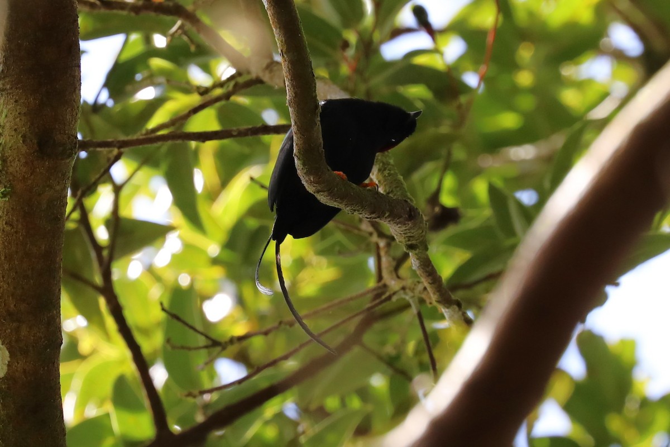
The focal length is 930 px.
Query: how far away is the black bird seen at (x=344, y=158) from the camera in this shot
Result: about 51.3 cm
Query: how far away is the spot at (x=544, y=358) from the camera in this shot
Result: about 29.7 cm
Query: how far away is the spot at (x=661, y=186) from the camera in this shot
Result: about 29.3 cm
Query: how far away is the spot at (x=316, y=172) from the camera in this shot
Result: about 42.5 cm
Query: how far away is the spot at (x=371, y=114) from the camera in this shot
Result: about 53.3 cm
